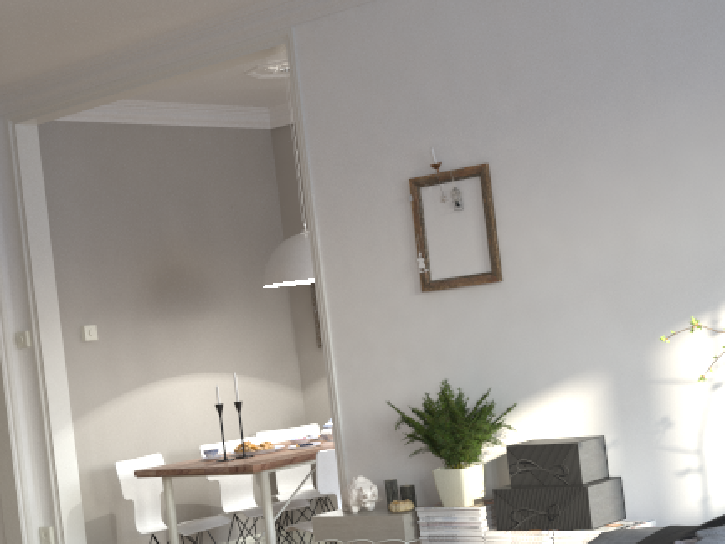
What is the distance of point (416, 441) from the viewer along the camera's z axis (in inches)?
230

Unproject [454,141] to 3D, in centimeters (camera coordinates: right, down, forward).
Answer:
(37, -52, 597)

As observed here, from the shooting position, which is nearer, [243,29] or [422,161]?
[422,161]

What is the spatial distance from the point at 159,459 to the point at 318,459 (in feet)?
5.02

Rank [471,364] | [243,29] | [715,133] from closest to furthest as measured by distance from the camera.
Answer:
[715,133] < [471,364] < [243,29]

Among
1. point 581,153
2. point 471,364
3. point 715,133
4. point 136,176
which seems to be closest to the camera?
point 715,133

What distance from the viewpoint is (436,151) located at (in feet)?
19.8

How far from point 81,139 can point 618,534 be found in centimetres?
455

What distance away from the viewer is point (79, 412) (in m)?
8.08

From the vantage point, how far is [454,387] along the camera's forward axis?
6029mm

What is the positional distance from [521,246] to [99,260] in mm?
3279

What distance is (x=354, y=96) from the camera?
630 centimetres

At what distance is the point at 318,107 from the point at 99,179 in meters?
2.36

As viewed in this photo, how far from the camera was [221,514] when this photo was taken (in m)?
8.21

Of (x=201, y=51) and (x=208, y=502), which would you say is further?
(x=208, y=502)

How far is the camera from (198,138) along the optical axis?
29.6 feet

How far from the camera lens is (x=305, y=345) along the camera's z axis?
9.41m

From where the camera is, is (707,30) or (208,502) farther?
(208,502)

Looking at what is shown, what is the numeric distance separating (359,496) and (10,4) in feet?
7.96

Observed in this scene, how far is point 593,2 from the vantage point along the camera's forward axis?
18.2ft

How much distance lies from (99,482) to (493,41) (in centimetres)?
365

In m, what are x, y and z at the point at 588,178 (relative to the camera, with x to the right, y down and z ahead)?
(0.85, -0.35, 5.59)

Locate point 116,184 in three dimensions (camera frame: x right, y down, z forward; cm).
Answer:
(-140, -49, 847)
